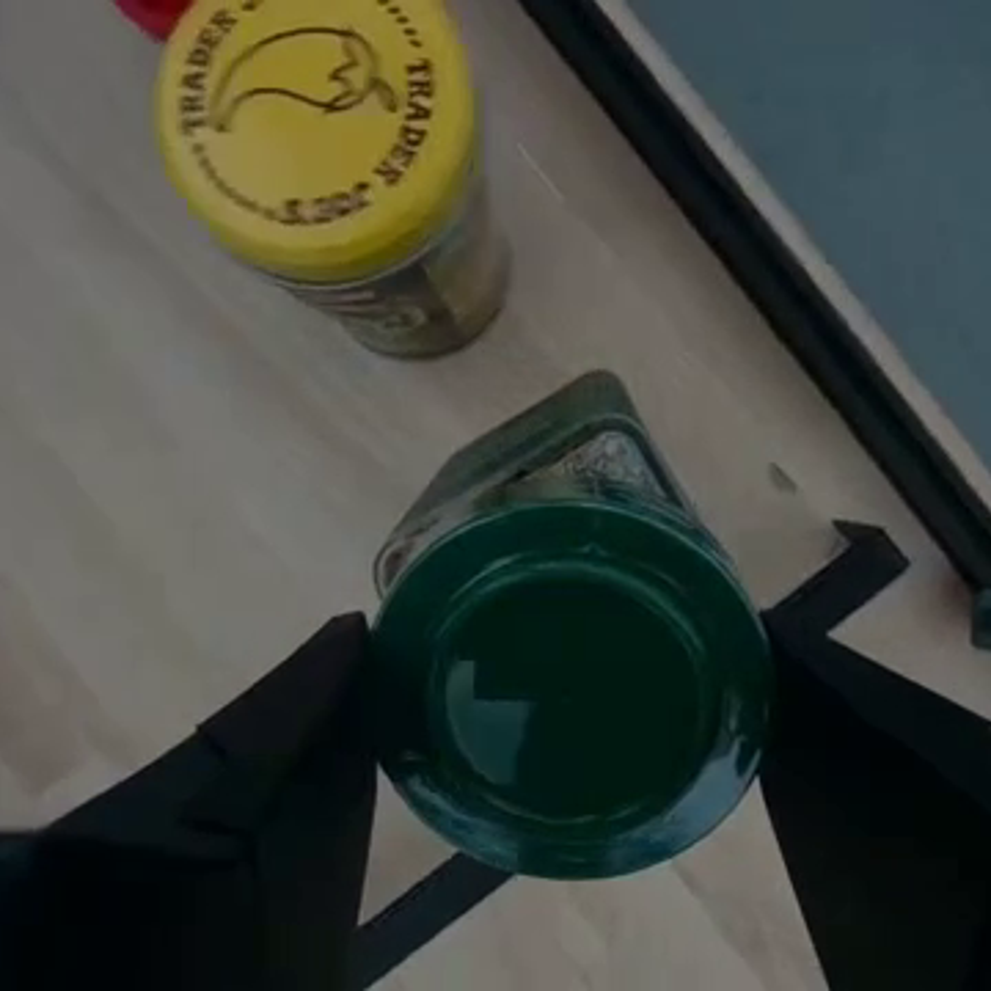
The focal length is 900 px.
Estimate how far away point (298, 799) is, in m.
0.068
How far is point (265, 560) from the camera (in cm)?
24.9
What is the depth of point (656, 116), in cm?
34.3
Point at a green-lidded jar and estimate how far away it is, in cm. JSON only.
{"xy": [568, 686], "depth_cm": 9.1}
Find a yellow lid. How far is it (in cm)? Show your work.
Location: (317, 128)
Endpoints: (161, 141), (474, 141)
Span in the image = 474 - 161 = 313 px
True span ~ 4.7 cm
Distance from the camera = focal length * true span / span in the image = 900 * 4.7 / 313 = 13.5 cm
